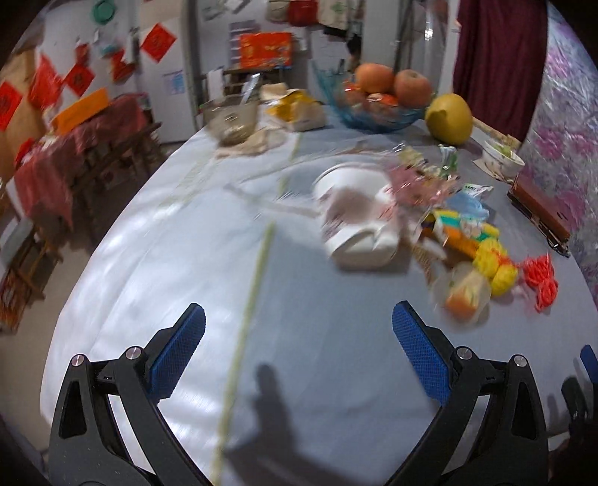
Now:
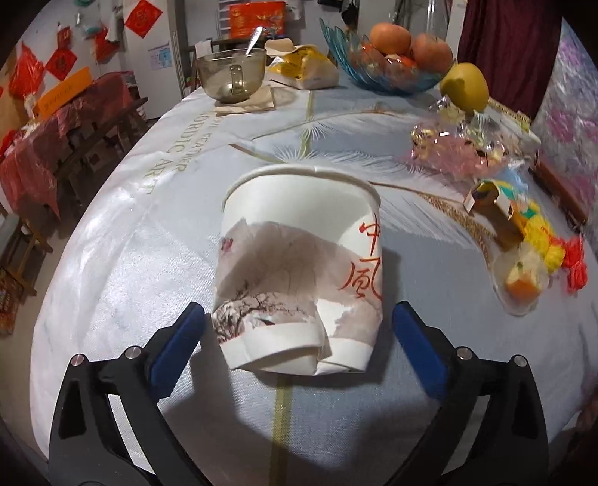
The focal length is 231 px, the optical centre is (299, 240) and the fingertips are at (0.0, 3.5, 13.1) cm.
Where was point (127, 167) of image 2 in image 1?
[142, 199]
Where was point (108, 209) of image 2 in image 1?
[127, 231]
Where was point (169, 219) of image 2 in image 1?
[176, 243]
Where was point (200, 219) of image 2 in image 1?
[199, 244]
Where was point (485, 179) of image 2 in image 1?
[432, 210]
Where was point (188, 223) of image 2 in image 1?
[189, 246]
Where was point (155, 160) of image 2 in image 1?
[165, 195]
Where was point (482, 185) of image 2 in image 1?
[427, 216]
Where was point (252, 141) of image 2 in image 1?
[242, 183]
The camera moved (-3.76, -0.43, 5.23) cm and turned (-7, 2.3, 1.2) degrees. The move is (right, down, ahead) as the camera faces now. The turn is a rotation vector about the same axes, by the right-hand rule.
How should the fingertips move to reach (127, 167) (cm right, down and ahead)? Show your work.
In image 1: (142, 199)
Lens distortion: too large to triangulate
Estimated depth ≈ 19.6 cm
Right of the camera ≈ -19.4 cm
Down from the camera ≈ -8.2 cm
Offset = (right, down, depth) - fingertips = (-19.4, -8.2, 19.6) - (0.0, 3.5, 13.1) = (-19.4, -11.7, 6.5) cm
Is that point where the fingertips would close? no
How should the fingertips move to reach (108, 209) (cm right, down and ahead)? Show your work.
In image 1: (127, 231)
Lens distortion: too large to triangulate
Estimated depth ≈ 15.6 cm
Right of the camera ≈ -17.5 cm
Down from the camera ≈ -2.8 cm
Offset = (right, down, depth) - fingertips = (-17.5, -2.8, 15.6) - (0.0, 3.5, 13.1) = (-17.5, -6.3, 2.5) cm
Is that point where the fingertips would close? no
